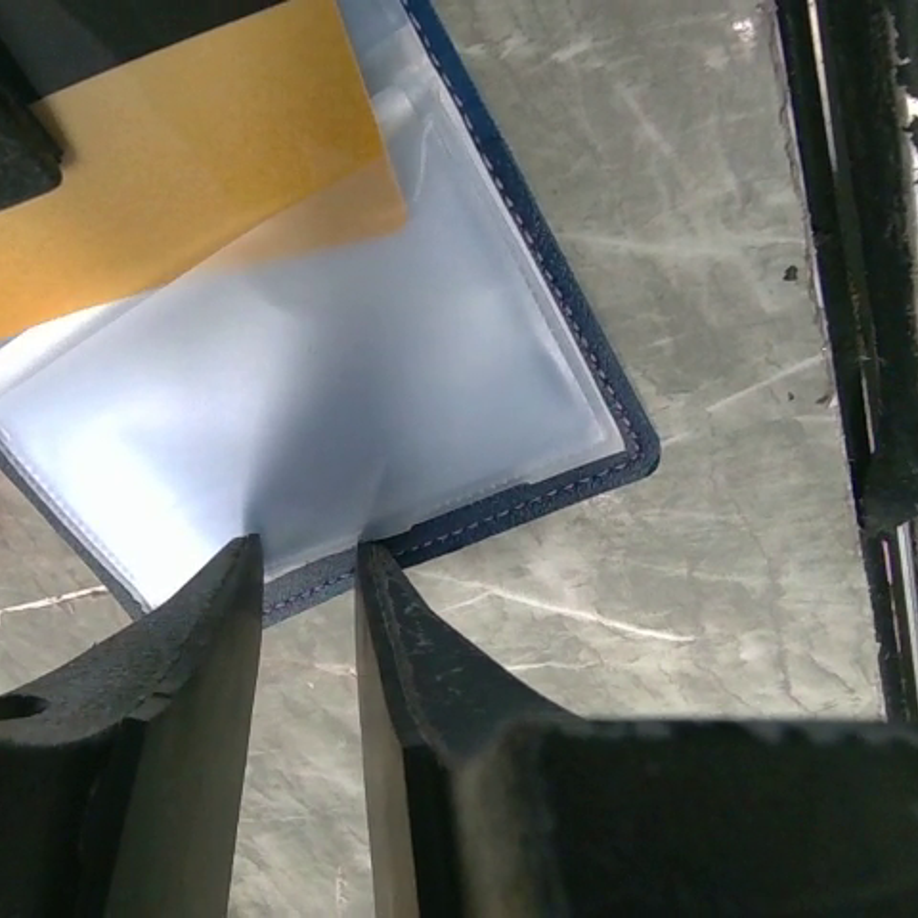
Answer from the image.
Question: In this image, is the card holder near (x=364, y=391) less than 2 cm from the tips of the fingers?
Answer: No

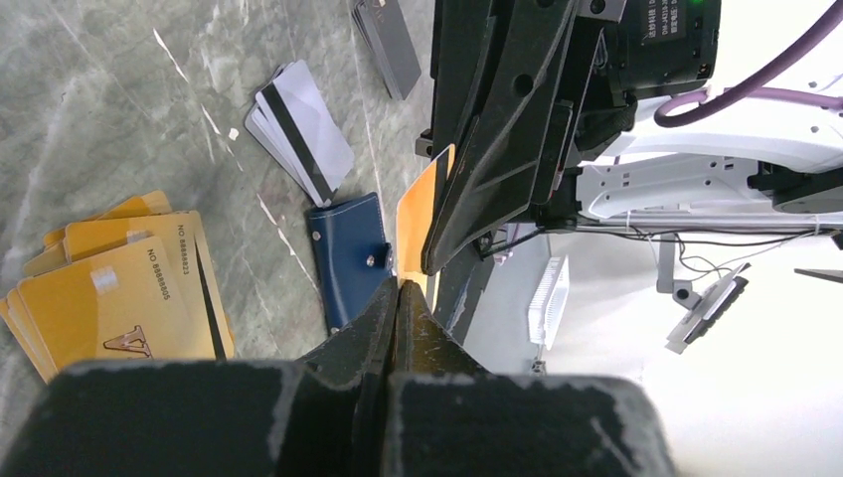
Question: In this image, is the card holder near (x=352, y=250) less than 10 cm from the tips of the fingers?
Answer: No

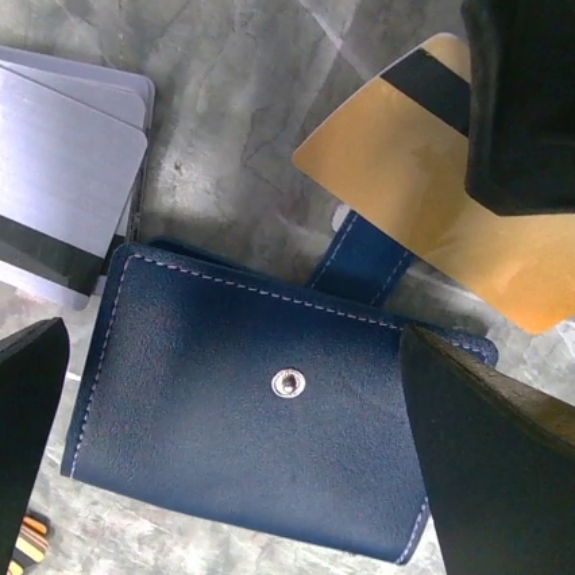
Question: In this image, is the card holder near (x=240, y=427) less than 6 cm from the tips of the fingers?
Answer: Yes

